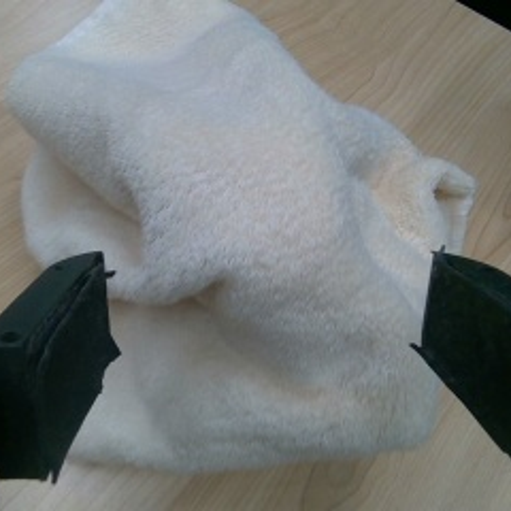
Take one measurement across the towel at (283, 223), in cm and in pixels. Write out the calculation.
True span ≈ 20.6 cm
Edges: (31, 248), (468, 206)
Span in pixels = √((468 - 31)² + (248 - 206)²) = 439 px
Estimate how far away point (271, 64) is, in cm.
16.0
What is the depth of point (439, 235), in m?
0.20
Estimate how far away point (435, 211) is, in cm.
19.9
